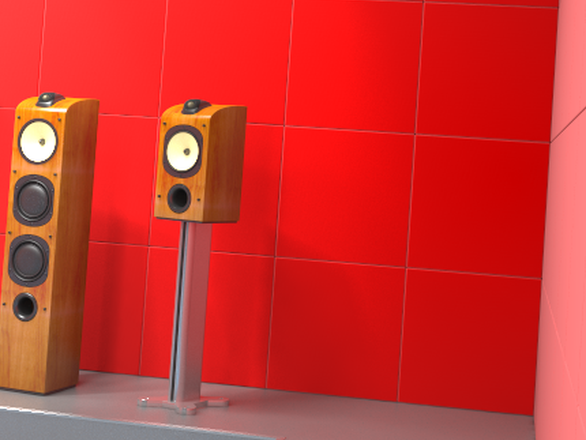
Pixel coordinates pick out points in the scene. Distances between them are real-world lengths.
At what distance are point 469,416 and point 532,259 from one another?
2.00 ft

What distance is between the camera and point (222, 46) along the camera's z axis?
463 cm

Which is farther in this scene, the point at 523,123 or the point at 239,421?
the point at 523,123

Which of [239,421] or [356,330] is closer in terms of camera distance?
[239,421]

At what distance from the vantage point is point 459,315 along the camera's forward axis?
14.8ft

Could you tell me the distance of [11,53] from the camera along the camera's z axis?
4.79 m

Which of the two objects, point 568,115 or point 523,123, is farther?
point 523,123

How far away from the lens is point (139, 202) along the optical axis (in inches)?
186

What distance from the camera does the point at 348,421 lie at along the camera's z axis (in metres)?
4.16

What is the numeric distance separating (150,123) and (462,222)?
1.26 meters

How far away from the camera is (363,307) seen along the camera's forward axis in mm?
4571

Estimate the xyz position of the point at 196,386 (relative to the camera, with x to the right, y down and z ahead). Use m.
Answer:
(-0.33, 0.57, 4.25)

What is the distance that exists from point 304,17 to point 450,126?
2.28 feet

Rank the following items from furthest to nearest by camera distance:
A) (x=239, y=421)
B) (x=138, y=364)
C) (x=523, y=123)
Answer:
1. (x=138, y=364)
2. (x=523, y=123)
3. (x=239, y=421)

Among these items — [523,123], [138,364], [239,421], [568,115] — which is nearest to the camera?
[568,115]

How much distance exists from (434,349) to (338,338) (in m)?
0.36

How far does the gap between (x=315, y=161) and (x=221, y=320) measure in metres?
0.71

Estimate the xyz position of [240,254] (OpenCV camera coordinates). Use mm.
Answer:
(-200, 128, 4650)

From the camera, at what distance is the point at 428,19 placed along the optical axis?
14.7 ft

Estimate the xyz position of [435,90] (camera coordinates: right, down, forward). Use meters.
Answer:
(0.53, -0.48, 4.49)

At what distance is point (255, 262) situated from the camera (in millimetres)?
4640

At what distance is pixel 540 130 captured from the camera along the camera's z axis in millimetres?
4426

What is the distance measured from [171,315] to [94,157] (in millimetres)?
712
